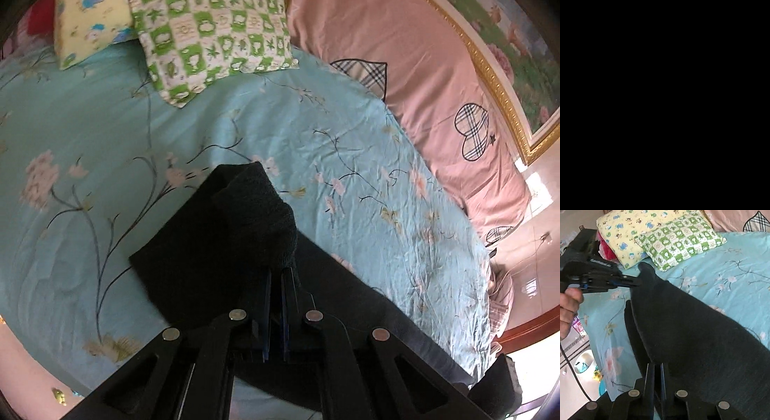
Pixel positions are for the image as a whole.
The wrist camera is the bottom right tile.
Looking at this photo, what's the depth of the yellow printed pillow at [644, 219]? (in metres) 0.531 m, roughly.
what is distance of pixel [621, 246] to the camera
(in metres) I'd estimate 0.532 m.
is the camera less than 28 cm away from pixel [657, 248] no
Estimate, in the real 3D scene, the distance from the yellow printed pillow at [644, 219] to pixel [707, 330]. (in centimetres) About 61.1 cm, straight-line.
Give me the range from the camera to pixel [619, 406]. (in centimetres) It's about 5.9 cm away.
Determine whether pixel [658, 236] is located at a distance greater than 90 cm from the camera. no
